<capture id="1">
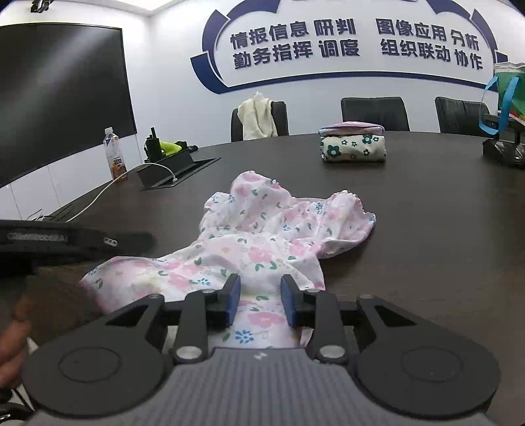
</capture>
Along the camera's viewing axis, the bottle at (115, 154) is 0.75 m out.
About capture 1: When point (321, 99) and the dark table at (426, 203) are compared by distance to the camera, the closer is the dark table at (426, 203).
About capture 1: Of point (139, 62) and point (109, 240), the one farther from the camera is point (139, 62).
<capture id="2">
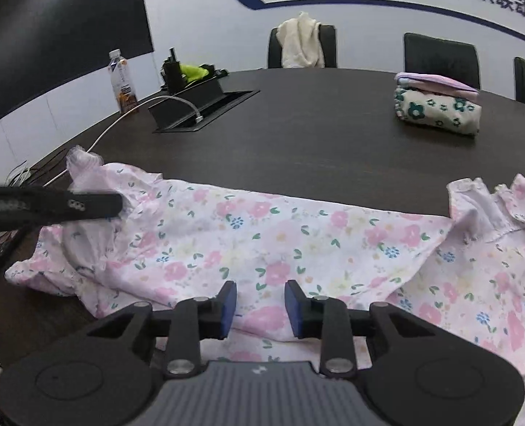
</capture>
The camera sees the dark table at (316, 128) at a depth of 0.40 m.
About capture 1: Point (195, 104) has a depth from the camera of 2.42 m.
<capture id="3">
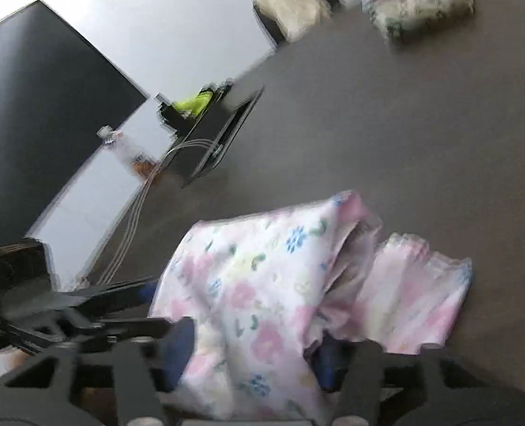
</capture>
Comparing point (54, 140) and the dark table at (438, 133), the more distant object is point (54, 140).
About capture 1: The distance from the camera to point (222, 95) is 2.33 m.
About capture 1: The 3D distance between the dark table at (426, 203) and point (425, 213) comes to 0.04 m.
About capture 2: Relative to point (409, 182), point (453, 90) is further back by 0.07 m.
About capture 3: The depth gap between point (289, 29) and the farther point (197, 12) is 0.72 m.
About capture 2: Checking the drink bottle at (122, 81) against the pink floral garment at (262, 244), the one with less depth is the pink floral garment.
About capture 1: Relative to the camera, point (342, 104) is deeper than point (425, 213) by 1.23 m.
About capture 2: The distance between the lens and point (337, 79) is 0.72 m.
